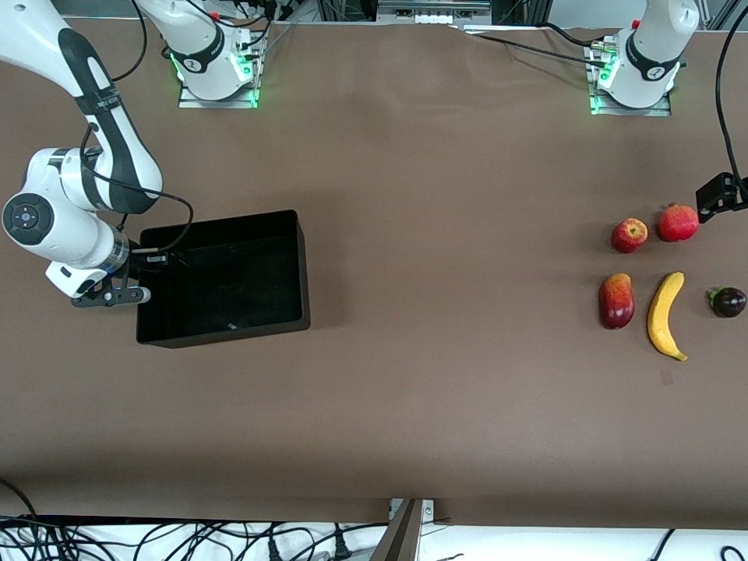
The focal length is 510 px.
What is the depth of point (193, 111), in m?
1.25
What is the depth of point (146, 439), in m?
1.00
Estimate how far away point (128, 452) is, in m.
1.00
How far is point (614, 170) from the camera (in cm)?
120.2
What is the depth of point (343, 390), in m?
1.04
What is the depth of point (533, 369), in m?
1.05
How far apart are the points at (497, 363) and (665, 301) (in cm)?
37.3
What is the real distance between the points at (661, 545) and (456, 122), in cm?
98.9
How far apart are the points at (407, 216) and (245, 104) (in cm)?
50.8
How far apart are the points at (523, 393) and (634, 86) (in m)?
0.77
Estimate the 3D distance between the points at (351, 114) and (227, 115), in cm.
30.3
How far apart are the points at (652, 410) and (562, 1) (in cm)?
193.0
